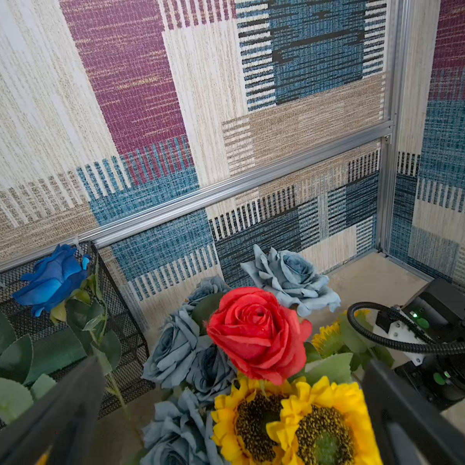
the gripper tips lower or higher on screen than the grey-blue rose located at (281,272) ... lower
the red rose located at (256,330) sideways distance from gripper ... right 0.012 m
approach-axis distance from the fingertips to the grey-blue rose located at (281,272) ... 0.136 m
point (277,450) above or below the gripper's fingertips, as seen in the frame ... below
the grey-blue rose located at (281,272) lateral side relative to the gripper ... right
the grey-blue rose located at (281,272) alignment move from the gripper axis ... right 0.039 m, down 0.058 m
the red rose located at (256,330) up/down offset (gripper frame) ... down 0.070 m
